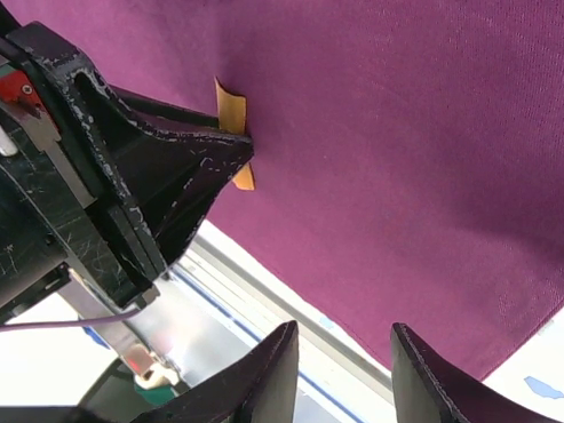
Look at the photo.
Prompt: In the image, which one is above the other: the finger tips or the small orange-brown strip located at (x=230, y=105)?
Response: the small orange-brown strip located at (x=230, y=105)

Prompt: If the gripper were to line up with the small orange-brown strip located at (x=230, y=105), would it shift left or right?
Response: left

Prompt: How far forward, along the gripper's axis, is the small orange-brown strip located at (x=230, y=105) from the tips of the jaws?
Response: 4.6 in

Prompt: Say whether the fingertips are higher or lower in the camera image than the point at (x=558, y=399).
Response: higher

